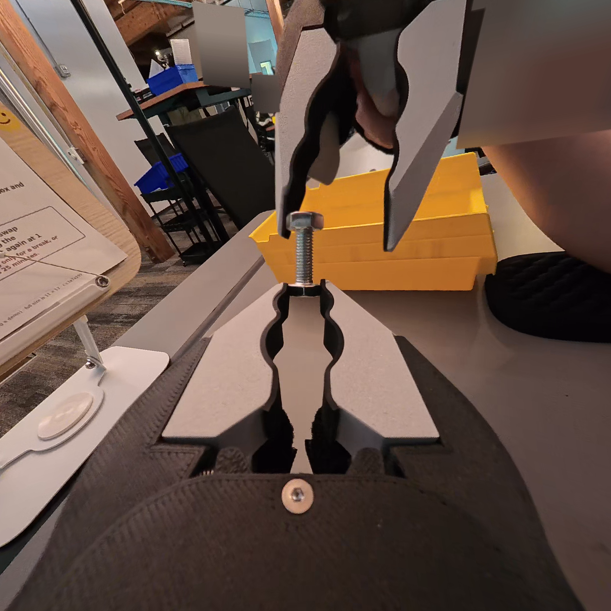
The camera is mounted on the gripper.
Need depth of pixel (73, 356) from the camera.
Approx. 75.0 in.
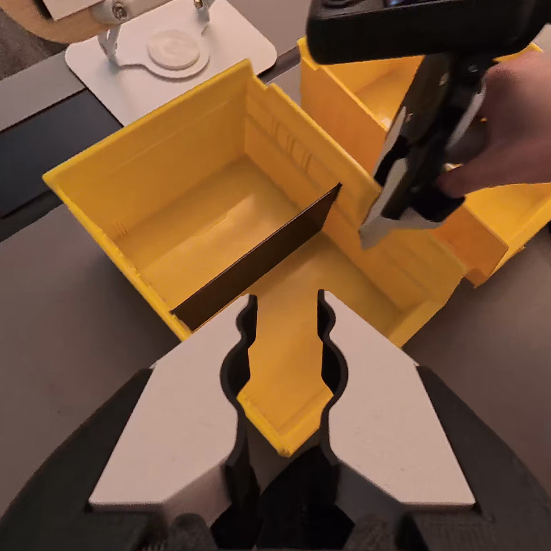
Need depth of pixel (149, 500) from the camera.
Approx. 2.3 in.
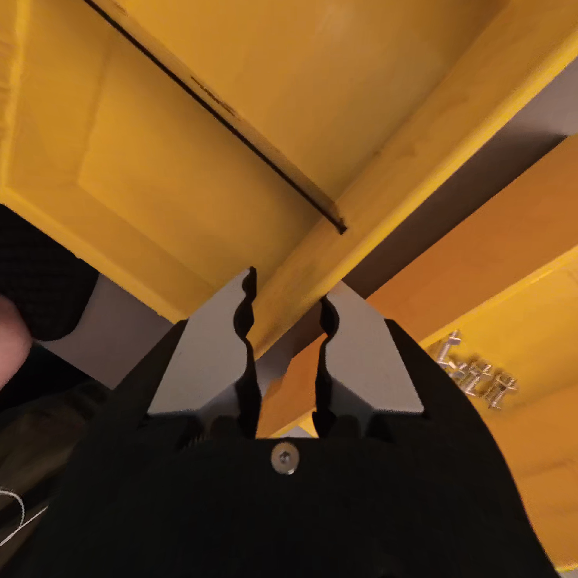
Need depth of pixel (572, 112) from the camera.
Approx. 5.6 in.
